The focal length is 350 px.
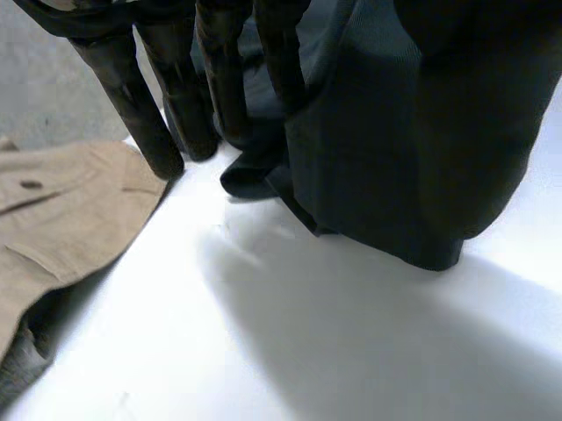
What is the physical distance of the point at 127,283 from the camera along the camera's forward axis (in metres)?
0.26

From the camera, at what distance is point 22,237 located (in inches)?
10.27

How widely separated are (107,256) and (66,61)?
48.0 cm

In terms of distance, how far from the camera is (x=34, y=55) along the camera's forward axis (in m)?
0.56

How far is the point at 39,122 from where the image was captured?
586 mm

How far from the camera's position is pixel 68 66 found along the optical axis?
1.918ft

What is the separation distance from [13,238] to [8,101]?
436mm

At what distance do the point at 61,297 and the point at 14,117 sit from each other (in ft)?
1.51

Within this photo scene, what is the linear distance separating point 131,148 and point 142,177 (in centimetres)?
5.9

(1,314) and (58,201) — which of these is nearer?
(1,314)

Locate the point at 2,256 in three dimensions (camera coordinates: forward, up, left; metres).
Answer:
(0.234, -0.030, 0.191)

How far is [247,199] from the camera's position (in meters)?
0.28

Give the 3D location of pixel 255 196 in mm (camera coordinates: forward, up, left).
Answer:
(268, 13, 20)

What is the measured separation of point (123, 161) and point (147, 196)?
0.07 m

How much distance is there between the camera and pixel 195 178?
32.0 centimetres

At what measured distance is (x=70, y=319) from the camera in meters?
0.25

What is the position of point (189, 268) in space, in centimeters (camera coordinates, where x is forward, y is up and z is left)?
(24.7, -4.0, 6.6)

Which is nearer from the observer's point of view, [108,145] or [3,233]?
[3,233]

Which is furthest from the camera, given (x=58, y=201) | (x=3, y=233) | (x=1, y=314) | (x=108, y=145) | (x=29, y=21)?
(x=29, y=21)

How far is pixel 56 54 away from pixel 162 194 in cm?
44.3

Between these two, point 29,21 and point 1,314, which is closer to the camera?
point 1,314

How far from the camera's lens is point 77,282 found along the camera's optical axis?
0.899 feet

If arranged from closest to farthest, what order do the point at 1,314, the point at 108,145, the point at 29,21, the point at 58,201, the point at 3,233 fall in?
the point at 1,314 → the point at 3,233 → the point at 58,201 → the point at 108,145 → the point at 29,21
